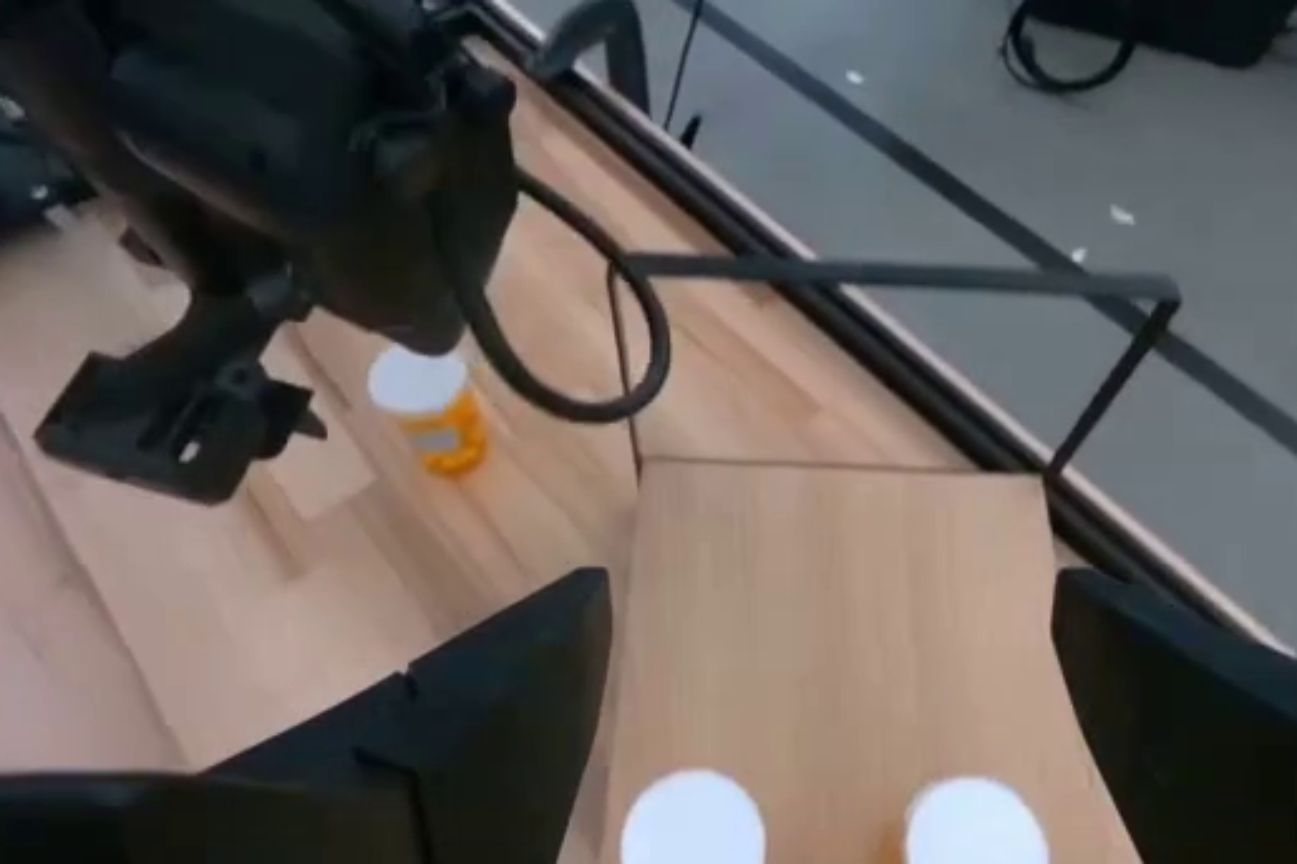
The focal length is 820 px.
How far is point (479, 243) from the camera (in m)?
0.22
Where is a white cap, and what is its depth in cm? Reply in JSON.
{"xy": [696, 829], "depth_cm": 24.3}
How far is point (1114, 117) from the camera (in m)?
2.05
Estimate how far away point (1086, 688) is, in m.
0.10
